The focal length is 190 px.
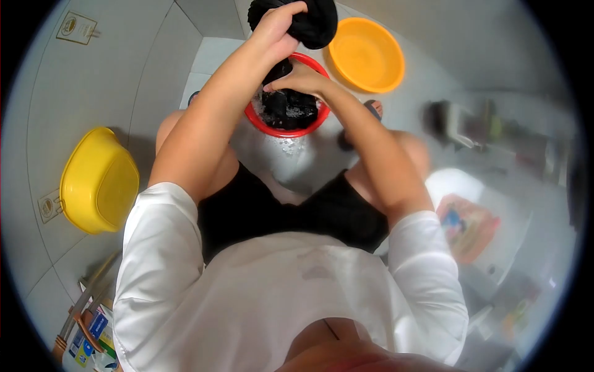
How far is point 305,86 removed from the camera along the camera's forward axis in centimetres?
34.0

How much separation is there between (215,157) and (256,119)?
489mm

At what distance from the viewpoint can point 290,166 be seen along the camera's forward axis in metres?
0.889

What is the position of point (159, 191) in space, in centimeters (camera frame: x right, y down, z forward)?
(-17.6, 1.2, 21.4)

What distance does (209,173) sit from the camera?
0.287m

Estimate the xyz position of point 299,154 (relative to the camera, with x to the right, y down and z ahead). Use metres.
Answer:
(0.046, -0.128, 0.881)

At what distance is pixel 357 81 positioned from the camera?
0.710 meters

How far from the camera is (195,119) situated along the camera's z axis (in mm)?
222

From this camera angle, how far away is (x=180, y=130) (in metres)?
0.224

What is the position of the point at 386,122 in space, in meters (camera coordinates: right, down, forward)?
(0.518, -0.323, 0.904)

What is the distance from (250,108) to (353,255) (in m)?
0.657

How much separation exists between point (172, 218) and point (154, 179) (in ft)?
0.240

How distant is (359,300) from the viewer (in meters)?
0.213

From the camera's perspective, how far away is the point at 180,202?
0.742ft

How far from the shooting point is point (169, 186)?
22.3 centimetres

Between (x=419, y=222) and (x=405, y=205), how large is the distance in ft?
0.160
